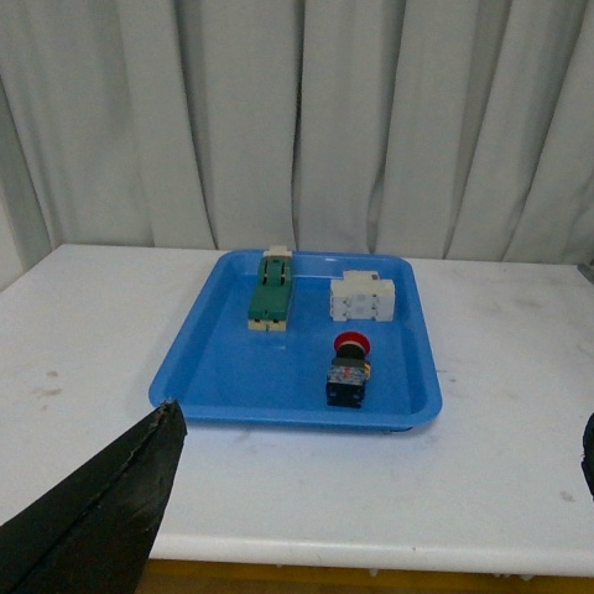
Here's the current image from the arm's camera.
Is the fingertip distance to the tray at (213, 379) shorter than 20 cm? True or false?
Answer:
False.
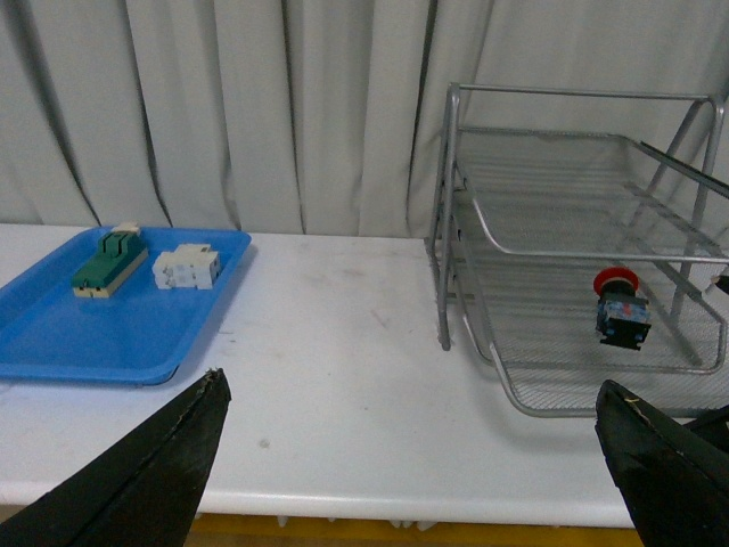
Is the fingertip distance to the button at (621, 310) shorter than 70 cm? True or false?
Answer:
True.
